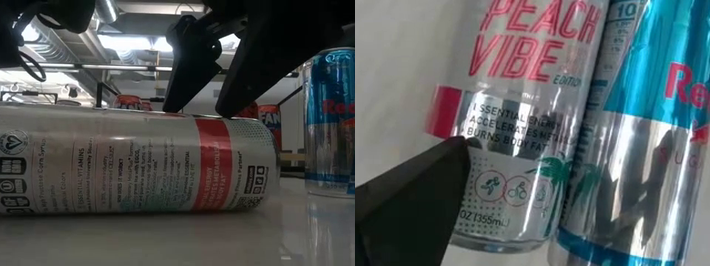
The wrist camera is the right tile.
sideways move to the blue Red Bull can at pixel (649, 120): right by 1.9 cm
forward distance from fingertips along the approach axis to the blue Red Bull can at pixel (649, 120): 1.0 cm
